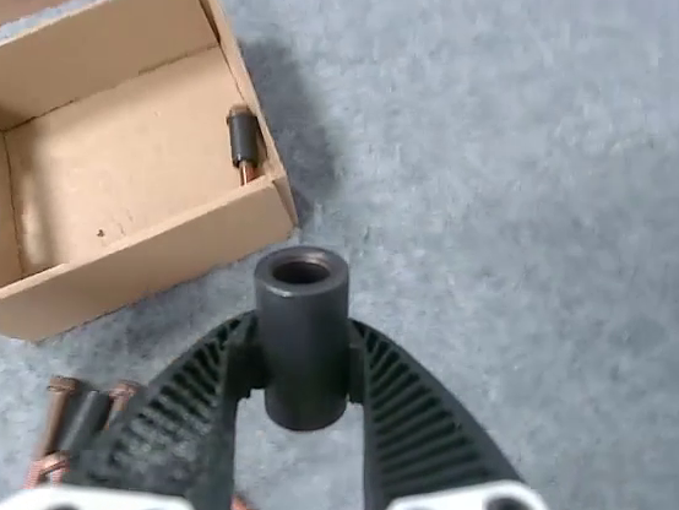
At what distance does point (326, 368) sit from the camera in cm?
11.7

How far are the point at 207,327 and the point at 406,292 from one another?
0.119 m

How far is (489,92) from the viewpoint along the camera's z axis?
0.349 meters

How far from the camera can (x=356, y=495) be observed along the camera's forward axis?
286 millimetres

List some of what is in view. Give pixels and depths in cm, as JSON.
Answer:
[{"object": "black sleeve", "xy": [303, 331], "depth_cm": 11.1}]

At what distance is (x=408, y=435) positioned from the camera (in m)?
0.095

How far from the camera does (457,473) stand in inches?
3.40

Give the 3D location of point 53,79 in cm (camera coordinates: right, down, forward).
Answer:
(-20.0, -12.3, 38.7)

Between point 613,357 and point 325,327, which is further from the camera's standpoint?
point 613,357

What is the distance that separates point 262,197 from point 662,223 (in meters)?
0.217

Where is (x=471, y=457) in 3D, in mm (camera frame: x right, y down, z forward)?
(21, 33, 91)

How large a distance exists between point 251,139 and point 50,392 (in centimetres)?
19.4

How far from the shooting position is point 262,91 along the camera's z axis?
0.386 meters

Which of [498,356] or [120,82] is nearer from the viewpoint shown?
[498,356]

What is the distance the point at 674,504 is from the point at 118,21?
0.425 meters

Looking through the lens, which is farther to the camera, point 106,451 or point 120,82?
point 120,82

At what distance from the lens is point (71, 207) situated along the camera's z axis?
37.7 cm

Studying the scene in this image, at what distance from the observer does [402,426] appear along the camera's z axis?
9.6 cm
